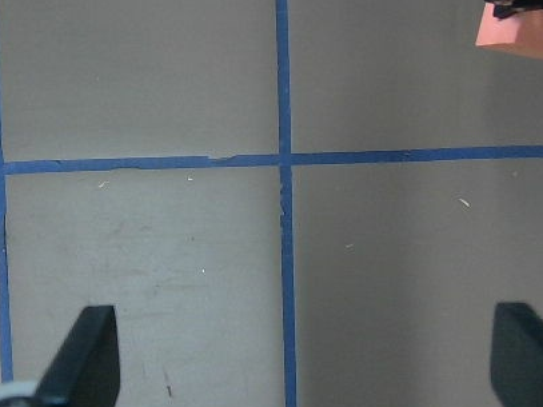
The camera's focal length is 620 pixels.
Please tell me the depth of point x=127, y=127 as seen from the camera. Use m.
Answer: 0.515 metres
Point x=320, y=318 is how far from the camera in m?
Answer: 0.534 metres
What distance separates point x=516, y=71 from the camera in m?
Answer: 0.511 metres
